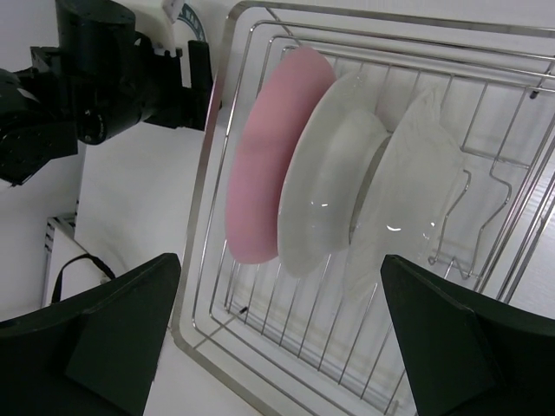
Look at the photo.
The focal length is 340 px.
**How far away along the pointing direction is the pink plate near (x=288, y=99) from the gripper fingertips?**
Approx. 12.7cm

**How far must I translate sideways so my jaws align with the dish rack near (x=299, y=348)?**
2.5cm to the right

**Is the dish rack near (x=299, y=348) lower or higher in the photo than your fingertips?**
Lower

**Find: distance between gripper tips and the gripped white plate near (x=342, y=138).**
Approx. 12.7cm

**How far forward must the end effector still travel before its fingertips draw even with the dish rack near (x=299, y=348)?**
Approx. 8.1cm

